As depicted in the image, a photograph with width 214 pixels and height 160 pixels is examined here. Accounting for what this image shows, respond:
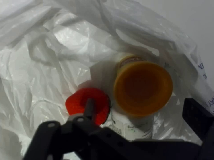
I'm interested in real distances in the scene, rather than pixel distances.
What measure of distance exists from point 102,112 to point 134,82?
0.176 ft

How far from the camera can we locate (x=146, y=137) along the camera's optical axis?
0.579 ft

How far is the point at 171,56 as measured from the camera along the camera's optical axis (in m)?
0.14

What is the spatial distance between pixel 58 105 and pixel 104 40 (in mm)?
97

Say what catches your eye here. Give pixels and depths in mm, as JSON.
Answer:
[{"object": "amber tub", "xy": [143, 88], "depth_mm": 141}]

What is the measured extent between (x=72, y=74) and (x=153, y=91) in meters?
0.09

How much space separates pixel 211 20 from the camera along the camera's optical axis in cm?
17.6

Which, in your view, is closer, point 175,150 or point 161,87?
point 175,150

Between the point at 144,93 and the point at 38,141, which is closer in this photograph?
the point at 38,141

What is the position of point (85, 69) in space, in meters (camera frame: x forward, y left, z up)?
(0.184, 0.024, 0.012)

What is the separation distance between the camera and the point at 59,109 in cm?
20.5

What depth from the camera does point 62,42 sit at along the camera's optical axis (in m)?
0.17

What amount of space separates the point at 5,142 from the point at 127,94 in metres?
0.17

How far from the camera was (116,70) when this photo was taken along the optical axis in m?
0.19

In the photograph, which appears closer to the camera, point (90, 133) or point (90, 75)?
point (90, 133)

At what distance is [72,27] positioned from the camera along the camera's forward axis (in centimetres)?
17.0

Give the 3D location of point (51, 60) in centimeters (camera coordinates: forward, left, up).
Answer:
(17.8, 6.0, 2.2)

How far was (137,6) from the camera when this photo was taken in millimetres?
156
